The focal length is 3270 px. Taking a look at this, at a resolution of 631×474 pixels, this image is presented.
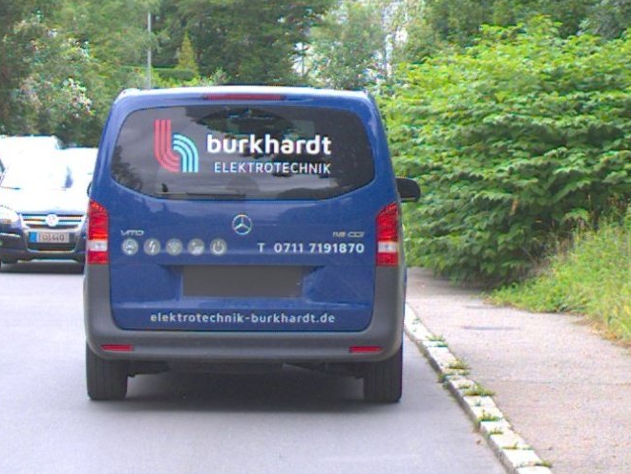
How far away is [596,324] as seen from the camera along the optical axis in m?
27.0

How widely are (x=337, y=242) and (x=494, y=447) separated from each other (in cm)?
187

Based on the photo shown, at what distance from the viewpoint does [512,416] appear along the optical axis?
17631 millimetres

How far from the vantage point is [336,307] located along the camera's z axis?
1806 centimetres

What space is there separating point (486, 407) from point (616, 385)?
1.65 m

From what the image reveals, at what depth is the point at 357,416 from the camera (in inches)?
733

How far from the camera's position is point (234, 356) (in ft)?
59.0

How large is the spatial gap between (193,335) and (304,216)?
0.89 m

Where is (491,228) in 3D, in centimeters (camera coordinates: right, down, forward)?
(175, -8, 3277)

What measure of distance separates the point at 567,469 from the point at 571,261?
16.6 metres

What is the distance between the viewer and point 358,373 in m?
18.4

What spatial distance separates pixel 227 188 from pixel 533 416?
208cm

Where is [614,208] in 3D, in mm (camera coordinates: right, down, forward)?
(2857, -270, 31361)

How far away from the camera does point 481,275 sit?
3399 cm

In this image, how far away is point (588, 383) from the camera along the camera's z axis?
2055 centimetres

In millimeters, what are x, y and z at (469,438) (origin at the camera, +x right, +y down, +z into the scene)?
(814, 1060, 17366)

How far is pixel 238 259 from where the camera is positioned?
18015 mm
